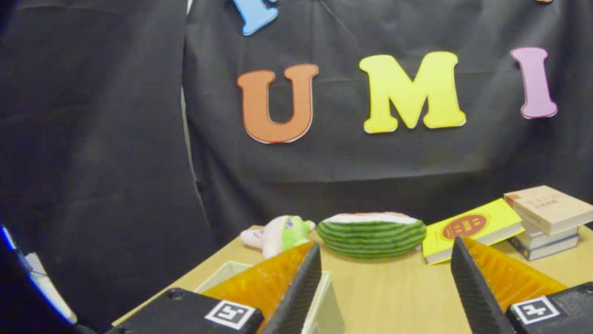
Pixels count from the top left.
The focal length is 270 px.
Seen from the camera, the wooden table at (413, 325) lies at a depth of 9.6 inches.
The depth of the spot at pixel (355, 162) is 24.5 inches.
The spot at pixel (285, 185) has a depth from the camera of 27.2 inches.
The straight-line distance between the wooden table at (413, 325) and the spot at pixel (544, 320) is 10.4 inches.
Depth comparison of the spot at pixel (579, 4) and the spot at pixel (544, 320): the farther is the spot at pixel (579, 4).
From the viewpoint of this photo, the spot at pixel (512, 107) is 18.3 inches away.
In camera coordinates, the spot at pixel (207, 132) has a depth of 28.9 inches.
